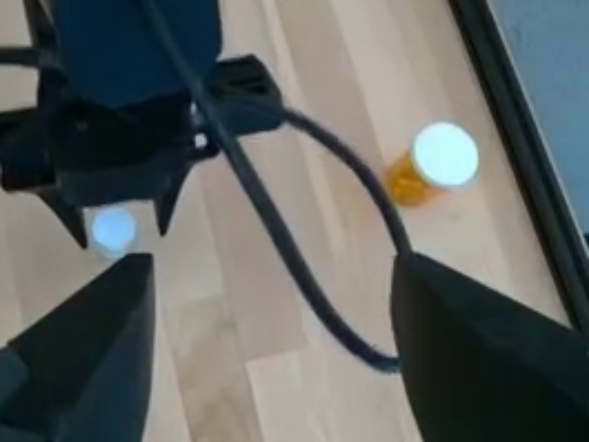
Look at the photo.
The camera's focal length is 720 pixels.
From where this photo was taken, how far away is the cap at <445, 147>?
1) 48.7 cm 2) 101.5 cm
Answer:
1
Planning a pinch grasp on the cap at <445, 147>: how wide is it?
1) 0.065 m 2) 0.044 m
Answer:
2
